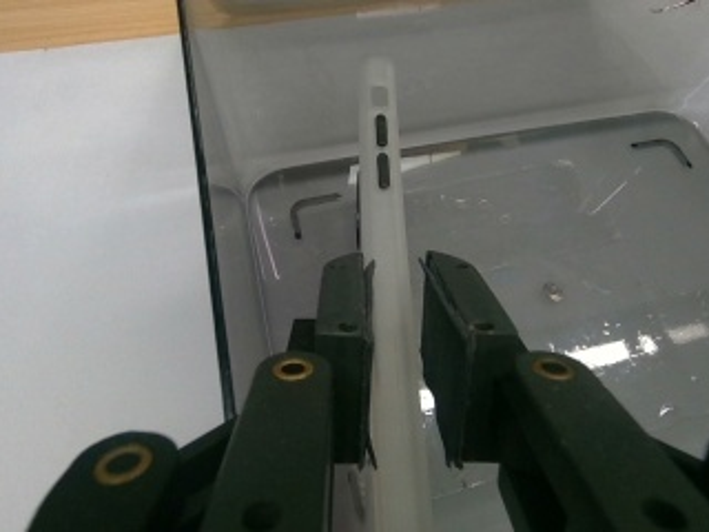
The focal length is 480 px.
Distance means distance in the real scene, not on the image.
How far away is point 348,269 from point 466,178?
0.441 feet

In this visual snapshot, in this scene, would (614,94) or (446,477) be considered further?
(614,94)

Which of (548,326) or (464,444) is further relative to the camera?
(548,326)

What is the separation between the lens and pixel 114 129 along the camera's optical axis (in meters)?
0.218

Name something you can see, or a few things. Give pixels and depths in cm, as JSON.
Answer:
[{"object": "small screw", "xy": [552, 291], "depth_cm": 19.2}, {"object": "translucent white phone case", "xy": [384, 222], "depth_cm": 10.1}]

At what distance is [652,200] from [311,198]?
153mm

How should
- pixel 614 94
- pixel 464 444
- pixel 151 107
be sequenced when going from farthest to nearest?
pixel 614 94 → pixel 151 107 → pixel 464 444

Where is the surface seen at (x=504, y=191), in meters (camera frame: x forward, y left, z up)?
(0.214, -0.066, 0.033)

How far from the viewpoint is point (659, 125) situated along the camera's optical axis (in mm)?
239

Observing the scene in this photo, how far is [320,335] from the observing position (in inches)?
3.02

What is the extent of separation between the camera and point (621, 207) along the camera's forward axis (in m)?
0.214

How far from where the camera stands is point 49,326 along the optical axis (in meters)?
0.173

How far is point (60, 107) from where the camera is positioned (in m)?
0.222

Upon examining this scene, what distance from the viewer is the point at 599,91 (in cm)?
24.5

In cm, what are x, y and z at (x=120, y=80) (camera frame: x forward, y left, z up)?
(23.2, 11.5, 9.1)

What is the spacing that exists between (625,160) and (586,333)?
0.311 ft

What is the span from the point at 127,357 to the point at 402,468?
125mm

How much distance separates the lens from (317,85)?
7.55 inches
